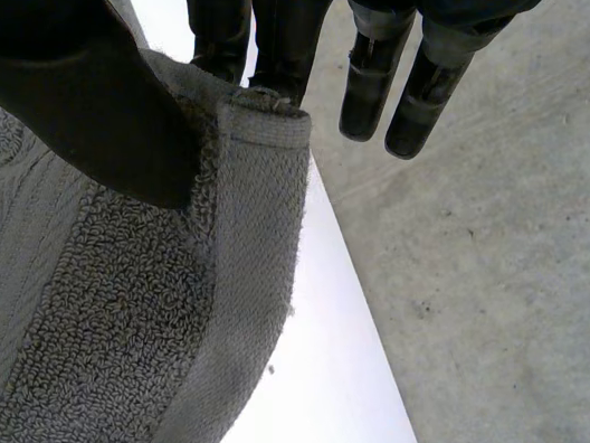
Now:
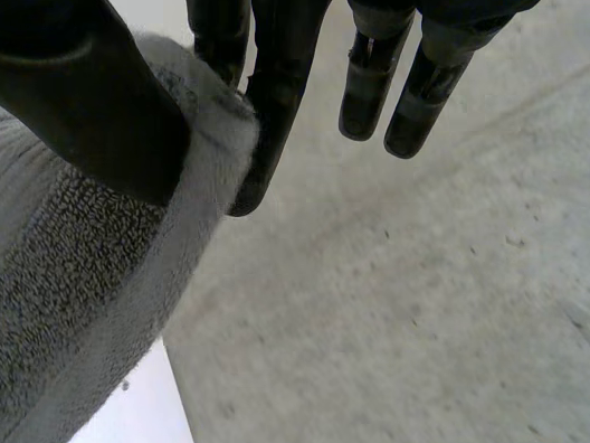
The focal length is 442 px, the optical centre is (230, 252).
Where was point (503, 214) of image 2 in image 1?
out of view
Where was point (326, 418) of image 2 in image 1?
[565, 332]
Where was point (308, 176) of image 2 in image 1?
[558, 6]
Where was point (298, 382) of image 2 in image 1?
[525, 285]
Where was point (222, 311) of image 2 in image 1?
[418, 197]
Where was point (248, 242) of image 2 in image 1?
[455, 109]
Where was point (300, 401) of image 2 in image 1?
[525, 308]
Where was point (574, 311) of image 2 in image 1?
out of view
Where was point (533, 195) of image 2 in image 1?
out of view
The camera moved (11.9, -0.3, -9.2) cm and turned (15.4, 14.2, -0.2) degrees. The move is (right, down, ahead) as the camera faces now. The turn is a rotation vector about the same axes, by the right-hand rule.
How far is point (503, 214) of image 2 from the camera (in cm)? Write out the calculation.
Match in image 1: out of view, so can't triangulate
Estimated depth ~ 64.7 cm
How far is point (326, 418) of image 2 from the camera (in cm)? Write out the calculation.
Match in image 1: (565, 332)
Lens distortion: small
Without the rotation = (565, 332) rotated by (-15.4, -14.2, 0.2) degrees = (436, 444)
Disparity in x = 436 - 326 = 110 px
Pixels from centre = 436 - 230 = 206 px
Depth = (focal length * move right - pixels from centre * move ahead) / disparity = (442 * 11.9 - 206 * (-9.2)) / 110 = (5259.8 - (-1895.2)) / 110 = 7155 / 110 = 65.0 cm
